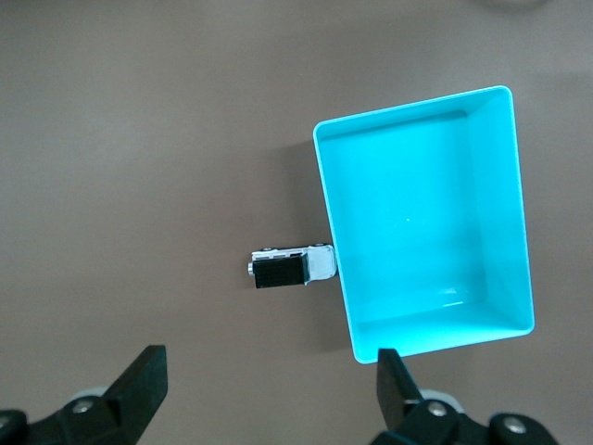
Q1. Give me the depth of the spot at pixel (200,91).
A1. Roughly 52.2 centimeters

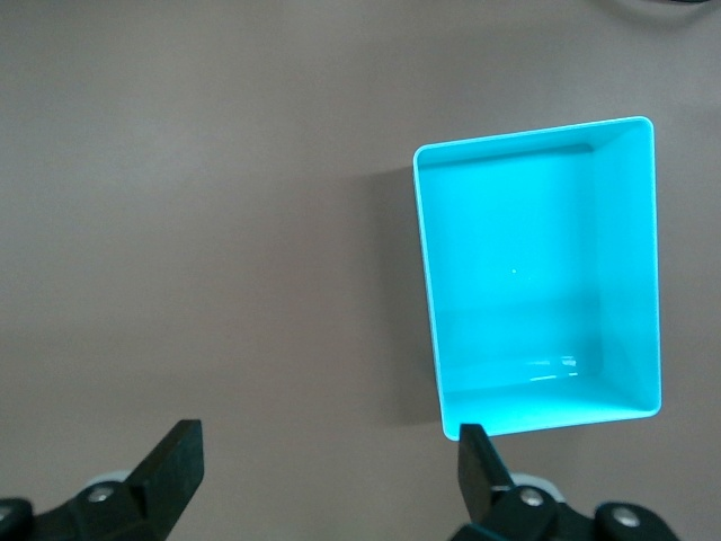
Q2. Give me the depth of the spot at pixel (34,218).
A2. Roughly 54.7 centimeters

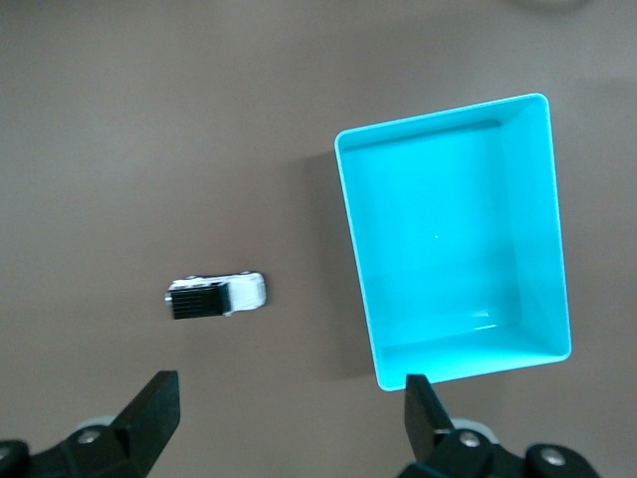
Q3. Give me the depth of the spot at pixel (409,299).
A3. Roughly 56.6 centimeters

